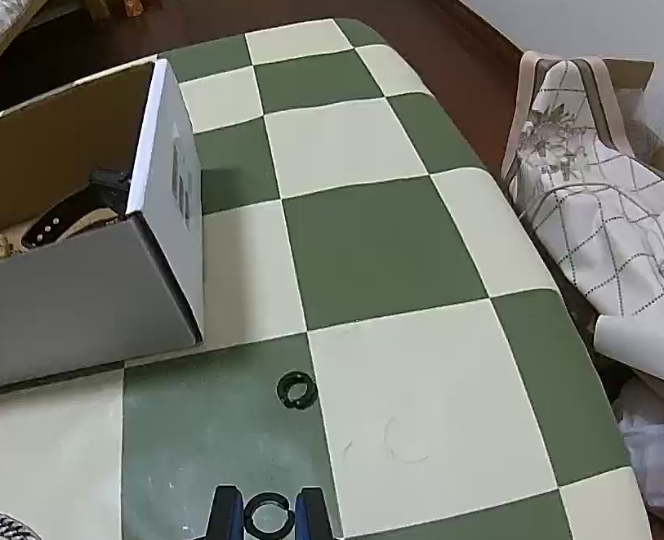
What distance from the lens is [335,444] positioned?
0.17m

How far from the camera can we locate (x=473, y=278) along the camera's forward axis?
209 mm

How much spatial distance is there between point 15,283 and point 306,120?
19.7cm

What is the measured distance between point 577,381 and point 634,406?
0.47 metres

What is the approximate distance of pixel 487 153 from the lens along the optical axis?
1.01 m

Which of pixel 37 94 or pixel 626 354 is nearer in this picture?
pixel 626 354

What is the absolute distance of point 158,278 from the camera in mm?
162

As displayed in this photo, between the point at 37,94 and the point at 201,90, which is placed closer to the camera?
the point at 201,90

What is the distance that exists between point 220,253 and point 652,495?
1.853ft

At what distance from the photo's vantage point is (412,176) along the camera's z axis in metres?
0.25

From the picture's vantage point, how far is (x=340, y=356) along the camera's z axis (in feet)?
0.62

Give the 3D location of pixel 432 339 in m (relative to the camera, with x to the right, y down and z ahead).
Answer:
(0.039, 0.026, 0.191)

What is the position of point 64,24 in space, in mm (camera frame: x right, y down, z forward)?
(-1195, -1247, 1957)

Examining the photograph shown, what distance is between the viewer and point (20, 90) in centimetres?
153.6

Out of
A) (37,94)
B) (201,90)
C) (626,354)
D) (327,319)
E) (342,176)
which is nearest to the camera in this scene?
(327,319)

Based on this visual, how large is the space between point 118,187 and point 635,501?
25.2 cm

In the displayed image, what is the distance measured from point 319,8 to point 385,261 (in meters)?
1.69

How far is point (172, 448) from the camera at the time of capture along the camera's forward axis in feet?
0.55

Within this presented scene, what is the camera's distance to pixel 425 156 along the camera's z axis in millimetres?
265

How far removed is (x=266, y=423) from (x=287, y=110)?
20.4 centimetres

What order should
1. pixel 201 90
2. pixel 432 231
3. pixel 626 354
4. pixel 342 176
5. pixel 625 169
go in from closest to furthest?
pixel 432 231 → pixel 342 176 → pixel 201 90 → pixel 626 354 → pixel 625 169

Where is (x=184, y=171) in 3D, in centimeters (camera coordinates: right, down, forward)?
(-6.4, -4.5, 21.5)

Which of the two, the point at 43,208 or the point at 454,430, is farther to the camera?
the point at 43,208
